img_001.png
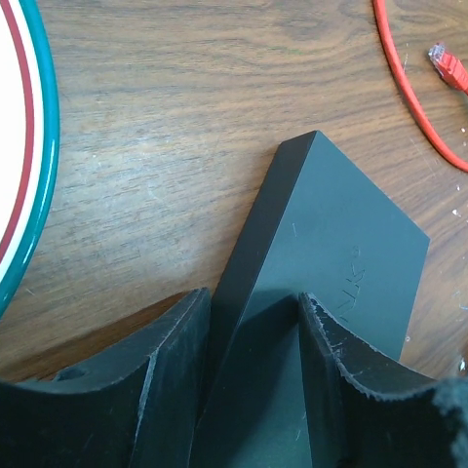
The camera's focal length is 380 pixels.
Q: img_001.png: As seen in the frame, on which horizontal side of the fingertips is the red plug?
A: right
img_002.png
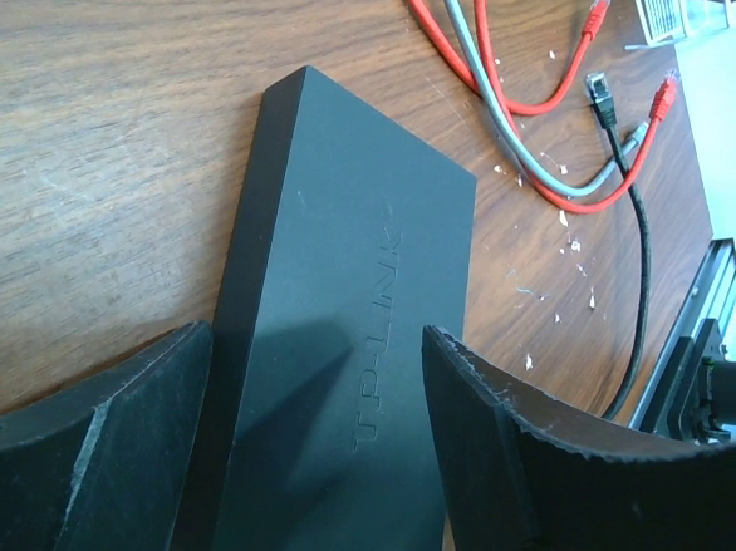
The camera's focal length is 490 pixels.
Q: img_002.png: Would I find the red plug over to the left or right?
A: right
